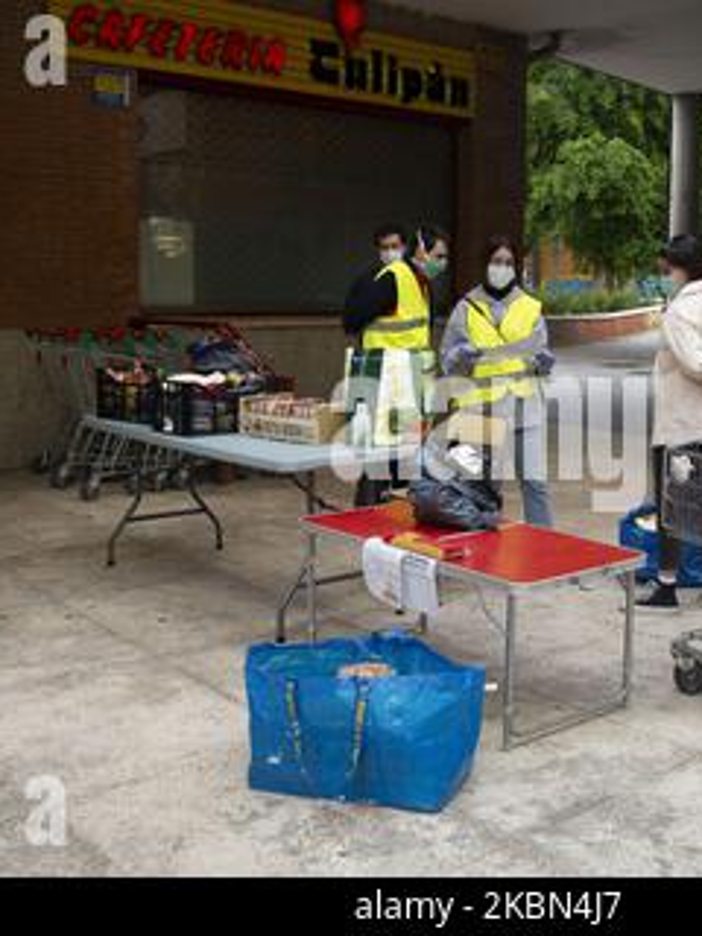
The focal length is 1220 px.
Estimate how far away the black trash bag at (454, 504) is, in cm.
499.6
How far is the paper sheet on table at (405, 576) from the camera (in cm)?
453.9
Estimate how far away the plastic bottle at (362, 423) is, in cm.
584.0
